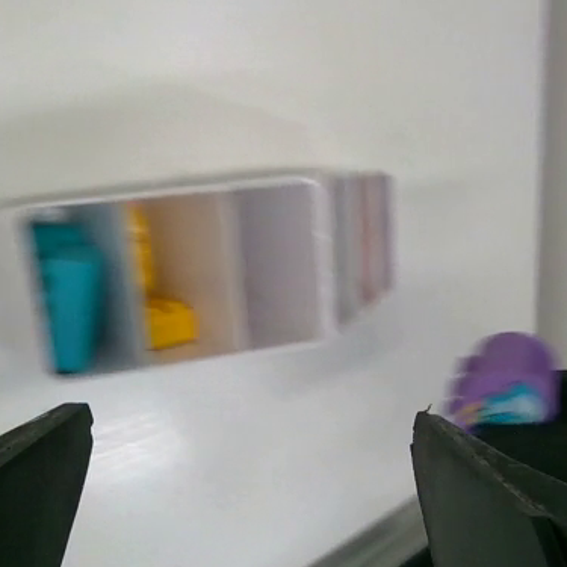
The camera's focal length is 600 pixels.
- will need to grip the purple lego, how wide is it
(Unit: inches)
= 1.9
